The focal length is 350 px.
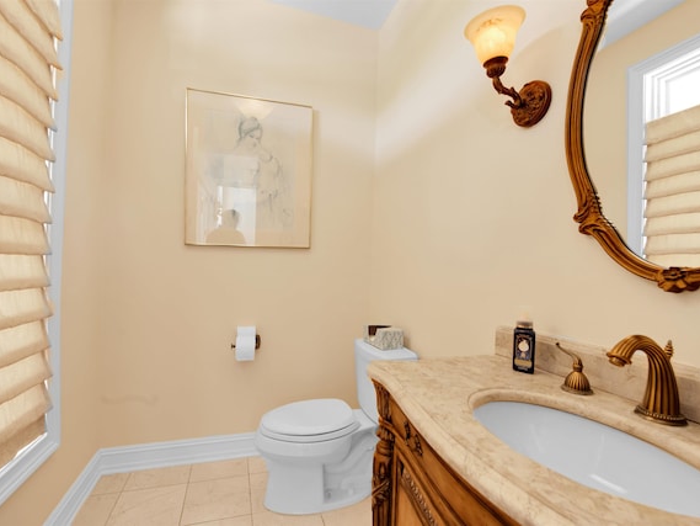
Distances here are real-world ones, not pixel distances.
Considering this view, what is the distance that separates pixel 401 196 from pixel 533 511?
5.76ft

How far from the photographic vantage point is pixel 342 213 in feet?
7.76

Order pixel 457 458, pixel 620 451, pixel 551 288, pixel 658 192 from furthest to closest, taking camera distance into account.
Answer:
pixel 551 288
pixel 658 192
pixel 620 451
pixel 457 458

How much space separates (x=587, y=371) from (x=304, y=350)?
1691 millimetres

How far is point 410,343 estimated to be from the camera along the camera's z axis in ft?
6.03

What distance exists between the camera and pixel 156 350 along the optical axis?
2.04m

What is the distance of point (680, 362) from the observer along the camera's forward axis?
2.40 feet

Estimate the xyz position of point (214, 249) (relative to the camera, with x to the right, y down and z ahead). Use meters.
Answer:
(-0.82, -0.08, 2.13)

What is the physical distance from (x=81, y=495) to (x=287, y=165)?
2019 millimetres

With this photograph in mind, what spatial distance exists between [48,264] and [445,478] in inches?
62.4

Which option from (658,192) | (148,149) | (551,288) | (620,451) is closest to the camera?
(620,451)

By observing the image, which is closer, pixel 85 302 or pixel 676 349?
pixel 676 349

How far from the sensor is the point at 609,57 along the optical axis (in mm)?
889

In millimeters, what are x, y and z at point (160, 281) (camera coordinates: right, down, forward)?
(-1099, 108, 2045)

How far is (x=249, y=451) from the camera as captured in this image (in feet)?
7.02

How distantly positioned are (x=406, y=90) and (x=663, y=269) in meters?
1.65

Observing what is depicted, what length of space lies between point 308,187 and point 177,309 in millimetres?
1081

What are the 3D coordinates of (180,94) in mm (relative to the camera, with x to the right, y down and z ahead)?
(-998, -990, 2072)

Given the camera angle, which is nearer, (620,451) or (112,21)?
(620,451)

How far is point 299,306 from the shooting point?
2.27 meters

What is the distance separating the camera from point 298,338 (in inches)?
89.2

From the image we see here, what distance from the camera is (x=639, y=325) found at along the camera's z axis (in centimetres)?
81

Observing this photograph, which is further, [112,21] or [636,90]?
[112,21]
